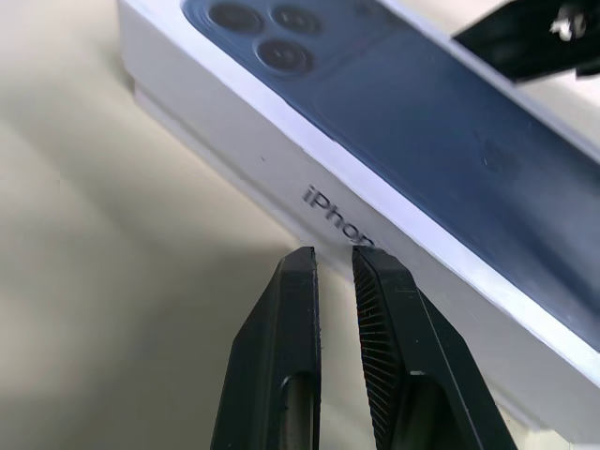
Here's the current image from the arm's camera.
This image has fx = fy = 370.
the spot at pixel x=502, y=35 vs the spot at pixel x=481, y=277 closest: The spot at pixel x=481, y=277.
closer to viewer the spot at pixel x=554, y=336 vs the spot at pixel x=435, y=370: The spot at pixel x=435, y=370.
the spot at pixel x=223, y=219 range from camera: 12 centimeters.
